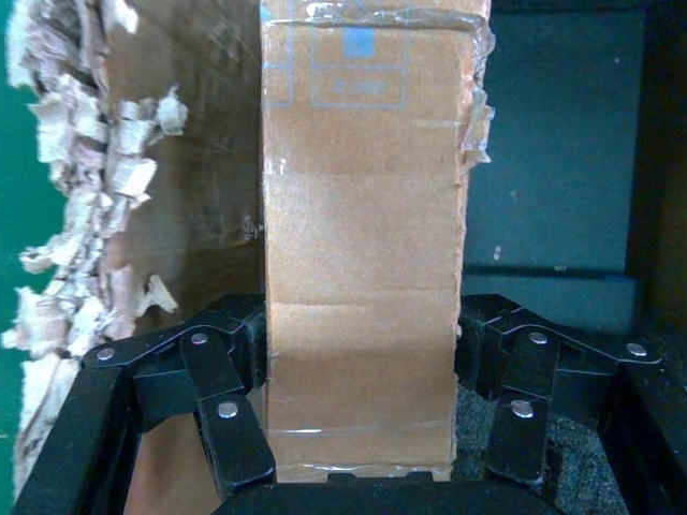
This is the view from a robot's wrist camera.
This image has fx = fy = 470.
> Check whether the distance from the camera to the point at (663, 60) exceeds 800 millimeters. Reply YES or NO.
NO
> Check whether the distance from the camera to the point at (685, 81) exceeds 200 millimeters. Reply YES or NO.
YES
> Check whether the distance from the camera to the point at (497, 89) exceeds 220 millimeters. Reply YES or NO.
YES
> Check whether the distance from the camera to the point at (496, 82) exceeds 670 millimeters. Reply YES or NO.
NO
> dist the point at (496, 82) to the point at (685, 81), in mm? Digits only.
125
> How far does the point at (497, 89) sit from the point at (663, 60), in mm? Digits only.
113
